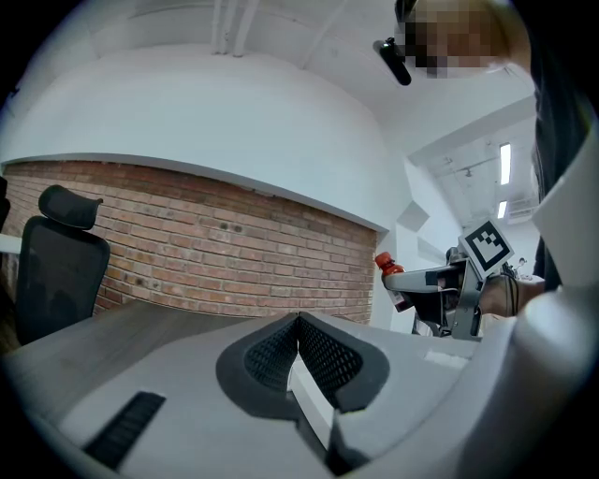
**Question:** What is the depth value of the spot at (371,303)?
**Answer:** 41 inches.

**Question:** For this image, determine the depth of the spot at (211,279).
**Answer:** 25 inches.

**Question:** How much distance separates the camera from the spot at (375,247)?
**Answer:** 45 inches.

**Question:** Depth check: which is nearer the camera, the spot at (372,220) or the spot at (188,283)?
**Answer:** The spot at (188,283).

